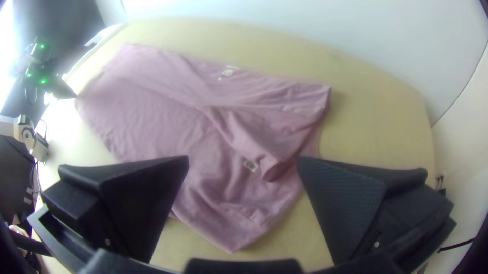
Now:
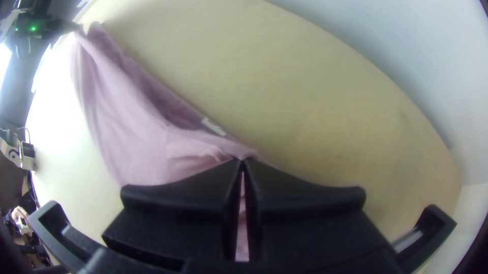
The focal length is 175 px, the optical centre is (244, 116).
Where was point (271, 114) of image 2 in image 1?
[260, 61]
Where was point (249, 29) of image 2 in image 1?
[240, 36]
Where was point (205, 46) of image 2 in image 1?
[218, 45]
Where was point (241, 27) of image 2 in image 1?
[235, 36]
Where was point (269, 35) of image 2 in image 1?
[250, 37]
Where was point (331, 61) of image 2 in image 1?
[284, 42]
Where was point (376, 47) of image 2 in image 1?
[314, 39]
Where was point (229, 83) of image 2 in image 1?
[236, 55]
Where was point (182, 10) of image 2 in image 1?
[198, 33]
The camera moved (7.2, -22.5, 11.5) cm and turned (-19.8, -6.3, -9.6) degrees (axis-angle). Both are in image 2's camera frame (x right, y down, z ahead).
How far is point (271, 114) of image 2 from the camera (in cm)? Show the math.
Same point in image 1: (260, 61)
Lens distortion: small
Corrected for the turn = (260, 61) rotated by (19.8, 6.3, 9.6) degrees = (302, -13)
Disparity in y = -13 − 114 = -127 px
Pixels from centre = -13 − 116 = -129 px
Depth = (focal length × move down − pixels from centre × move ahead) / disparity = (175 × (-22.5) − (-129) × 11.5) / (-127) = (-3937.5 − (-1483.5)) / (-127) = -2454 / (-127) = 19.3 cm
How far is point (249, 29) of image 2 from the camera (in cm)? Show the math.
Same point in image 1: (240, 36)
Lens distortion: too large to triangulate
Depth by eye ≈ 22.1 cm
